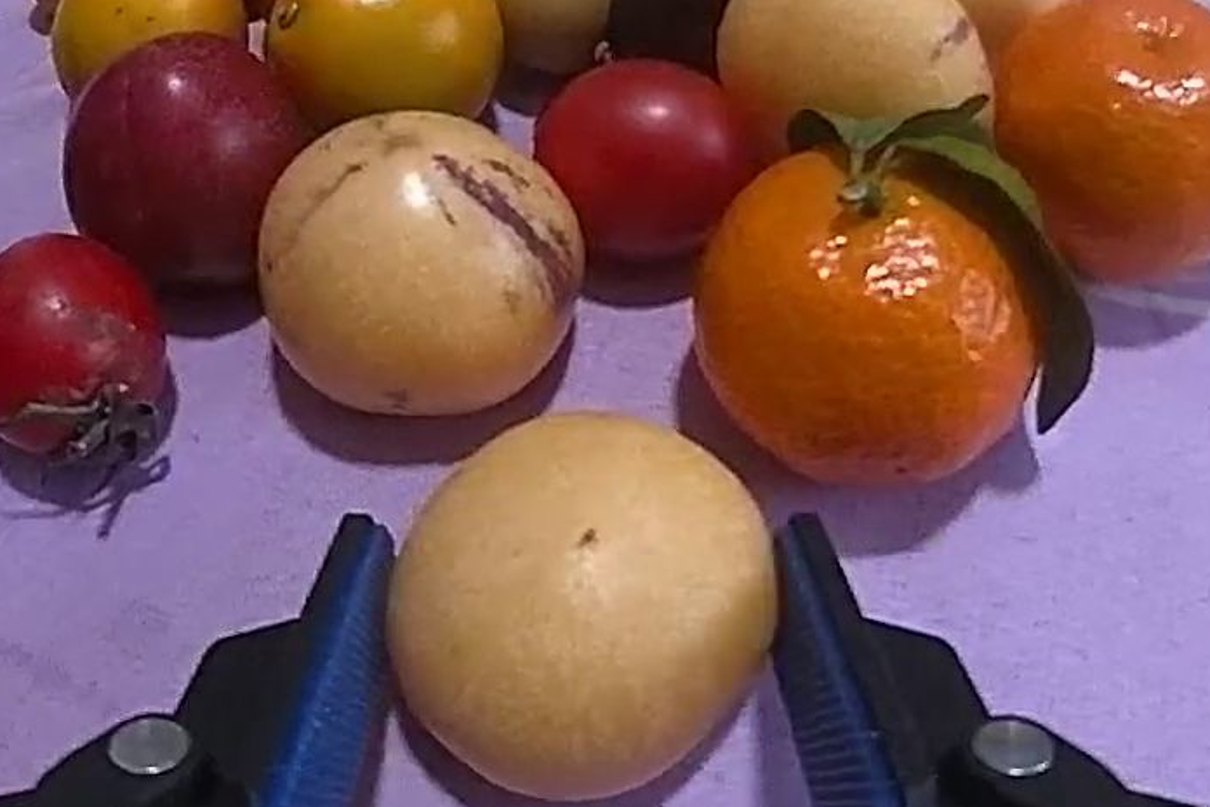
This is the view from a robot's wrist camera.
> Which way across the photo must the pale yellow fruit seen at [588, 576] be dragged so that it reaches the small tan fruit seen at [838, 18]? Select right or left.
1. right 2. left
1
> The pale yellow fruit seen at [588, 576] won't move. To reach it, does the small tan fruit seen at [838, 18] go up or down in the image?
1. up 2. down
2
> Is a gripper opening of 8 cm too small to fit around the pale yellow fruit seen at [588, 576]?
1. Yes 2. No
2
